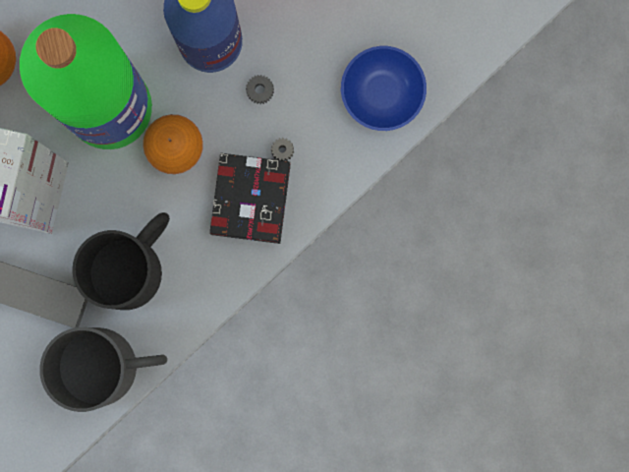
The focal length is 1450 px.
1. Quick one: depth of the mug at pixel (120, 266) in meters? Use a full sentence.
In camera coordinates, the mug at pixel (120, 266) has a depth of 1.46m.
2. Quick one: depth of pixel (111, 447) in meters? Use a full sentence.
In camera coordinates, pixel (111, 447) has a depth of 2.18m.
3. Quick one: depth of the bowl at pixel (383, 88) in meters? Use a full sentence.
In camera coordinates, the bowl at pixel (383, 88) has a depth of 1.47m.
4. Quick one: depth of the gear at pixel (262, 95) in meters? Use a full sentence.
In camera coordinates, the gear at pixel (262, 95) has a depth of 1.46m.
5. Quick one: depth of pixel (196, 20) in meters? Use a full sentence.
In camera coordinates, pixel (196, 20) has a depth of 1.30m.
6. Quick one: depth of pixel (382, 349) in meters? Use a full sentence.
In camera coordinates, pixel (382, 349) has a depth of 2.19m.
7. How far off is pixel (155, 94) from whoever took this picture in meters? Use a full sentence.
Pixel (155, 94) sits 1.47m from the camera.
